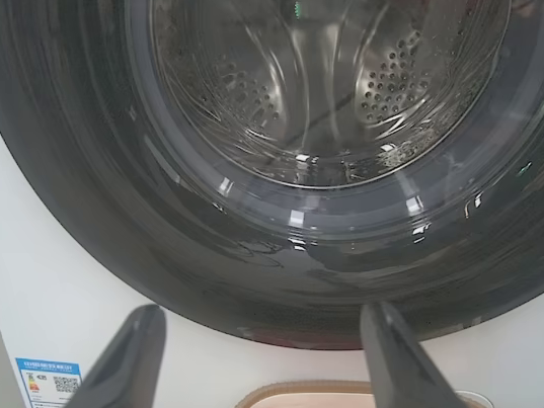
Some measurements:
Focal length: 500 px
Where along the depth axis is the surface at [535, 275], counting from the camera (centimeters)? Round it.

41

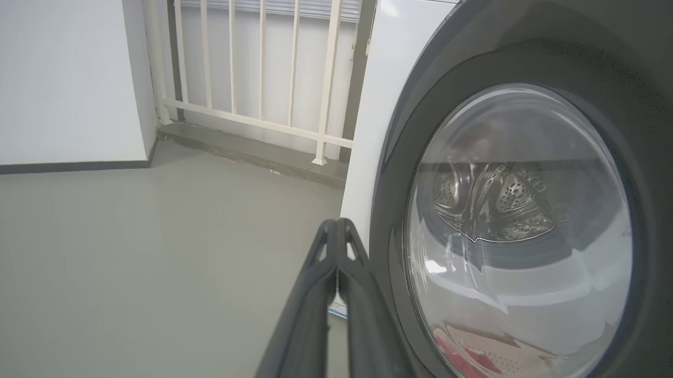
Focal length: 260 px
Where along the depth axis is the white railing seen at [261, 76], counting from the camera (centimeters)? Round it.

126

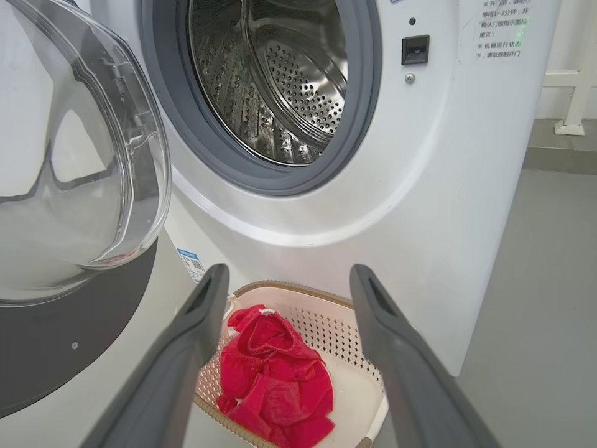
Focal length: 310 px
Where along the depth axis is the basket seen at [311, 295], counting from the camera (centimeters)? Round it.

51

